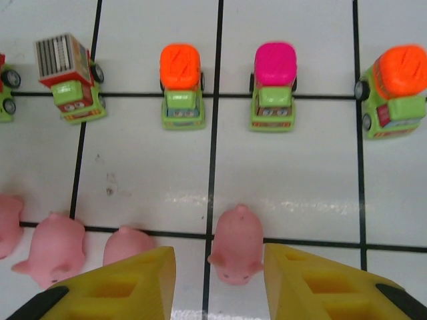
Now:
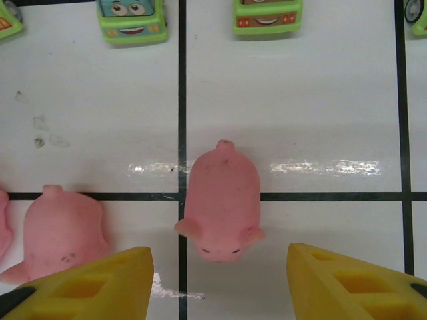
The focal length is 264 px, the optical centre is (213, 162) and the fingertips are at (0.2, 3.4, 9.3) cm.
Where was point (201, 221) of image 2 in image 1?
[225, 256]
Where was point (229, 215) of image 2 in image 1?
[243, 254]
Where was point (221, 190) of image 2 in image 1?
[238, 236]
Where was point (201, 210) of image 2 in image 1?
[225, 249]
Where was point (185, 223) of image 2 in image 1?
[214, 256]
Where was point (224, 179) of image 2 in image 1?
[240, 229]
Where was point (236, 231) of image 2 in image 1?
[247, 264]
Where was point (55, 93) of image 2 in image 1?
[123, 158]
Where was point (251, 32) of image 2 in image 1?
[261, 129]
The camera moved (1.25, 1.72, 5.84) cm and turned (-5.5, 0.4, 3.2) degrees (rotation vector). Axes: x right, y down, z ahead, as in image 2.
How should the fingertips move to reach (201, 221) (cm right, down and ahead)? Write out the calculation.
In image 1: (225, 256)
Lens distortion: small
With the camera's turn undone = (225, 256) rotated by (5.5, -0.4, -3.2) degrees = (227, 228)
Disparity in x = 227 − 201 = 26 px
Pixels from centre = 227 − 213 = 14 px
Depth = (focal length × move right − pixels from centre × move ahead) / disparity = (264 × 1.25 − 14 × 5.84) / 26 = (330 − 81.76) / 26 = 248.24 / 26 = 9.5 cm
Right of the camera = (x − centre x) × depth / focal length = (201 − 213) × 9.5 / 264 = -0.4 cm
Down from the camera = (y − centre y) × depth / focal length = (221 − 162) × 9.5 / 264 = 2.1 cm
Offset = (right, down, depth) − fingertips = (-0.4, 2.1, 9.5) − (0.2, 3.4, 9.3) = (-0.6, -1.3, 0.2) cm
Would closing now pinch that exact spot? maybe
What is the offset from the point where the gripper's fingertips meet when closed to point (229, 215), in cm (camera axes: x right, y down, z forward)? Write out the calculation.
In image 1: (243, 254)
Lens distortion: small, but the point shifts too little to triangulate reliably
Depth by eye ≈ 9.9 cm
Right of the camera = (x − centre x) × depth / focal length = (229 − 213) × 9.9 / 264 = 0.6 cm
Down from the camera = (y − centre y) × depth / focal length = (215 − 162) × 9.9 / 264 = 2.0 cm
Offset = (right, down, depth) − fingertips = (0.6, 2.0, 9.9) − (0.2, 3.4, 9.3) = (0.4, -1.4, 0.6) cm
Would closing now pinch that exact spot? maybe
